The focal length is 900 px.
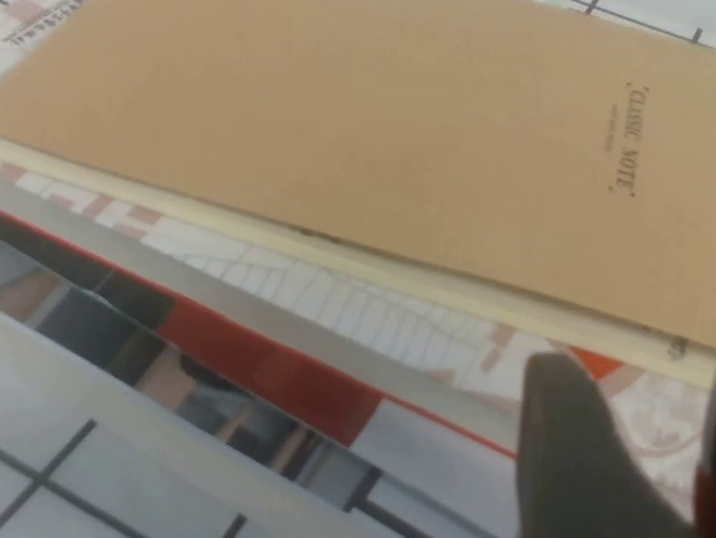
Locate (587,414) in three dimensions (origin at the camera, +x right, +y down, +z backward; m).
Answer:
(0.024, 0.015, -0.096)

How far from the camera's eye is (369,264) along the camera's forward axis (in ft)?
0.676

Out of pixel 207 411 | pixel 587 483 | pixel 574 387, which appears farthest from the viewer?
pixel 207 411

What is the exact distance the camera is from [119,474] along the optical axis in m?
0.222

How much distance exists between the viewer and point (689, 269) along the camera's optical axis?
21.0 cm

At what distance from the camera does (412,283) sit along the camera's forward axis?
205mm

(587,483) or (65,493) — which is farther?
(65,493)

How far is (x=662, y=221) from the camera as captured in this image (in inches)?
8.71

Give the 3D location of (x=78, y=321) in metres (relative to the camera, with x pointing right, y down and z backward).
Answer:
(-0.065, 0.012, -0.209)

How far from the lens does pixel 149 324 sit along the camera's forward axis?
0.689ft

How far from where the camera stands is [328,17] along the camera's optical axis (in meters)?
0.270

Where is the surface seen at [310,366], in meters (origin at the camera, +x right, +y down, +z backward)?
(-0.011, 0.022, -0.206)

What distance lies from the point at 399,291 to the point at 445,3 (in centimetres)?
12.0

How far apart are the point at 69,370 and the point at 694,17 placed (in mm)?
340

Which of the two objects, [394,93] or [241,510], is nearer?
[241,510]

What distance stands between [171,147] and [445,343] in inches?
3.22

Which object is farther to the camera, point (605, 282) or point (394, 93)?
point (394, 93)

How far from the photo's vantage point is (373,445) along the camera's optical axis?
19.6 centimetres

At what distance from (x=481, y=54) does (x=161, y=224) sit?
0.112 meters

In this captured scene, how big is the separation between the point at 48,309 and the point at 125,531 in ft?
0.180

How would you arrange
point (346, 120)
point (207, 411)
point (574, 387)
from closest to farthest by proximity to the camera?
point (574, 387) → point (207, 411) → point (346, 120)

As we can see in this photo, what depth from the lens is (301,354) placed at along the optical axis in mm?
207

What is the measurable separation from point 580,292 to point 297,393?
0.217 ft
